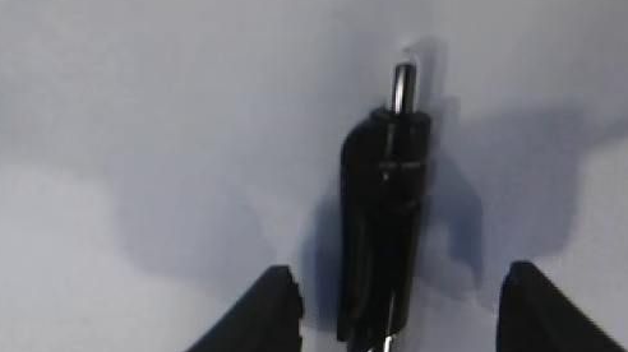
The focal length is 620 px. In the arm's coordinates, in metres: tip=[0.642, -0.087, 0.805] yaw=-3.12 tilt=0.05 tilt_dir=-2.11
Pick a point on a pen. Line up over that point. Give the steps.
Pen: at (383, 161)
Spot straight below the gripper: (396, 281)
Offset right in the image ≈ -0.002 m
Offset up in the image ≈ 0.026 m
Image right, in the arm's axes = (cos(yaw), sin(yaw)) = (cos(-3.12), sin(-3.12)) = (-1.000, -0.022)
Image up, in the arm's axes = (-sin(yaw), cos(yaw)) = (0.022, -1.000)
Move = offset right × image right + offset up × image up = -0.002 × (-1.000, -0.022) + 0.026 × (0.022, -1.000) = (0.003, -0.026) m
Target = tip + move = (0.642, -0.087) + (0.003, -0.026) = (0.645, -0.113) m
Distance to move = √(0.003² + (-0.026)²) = 0.026 m
Lined up to begin with (within 0.02 m)? 0.026 ≥ 0.02, so no
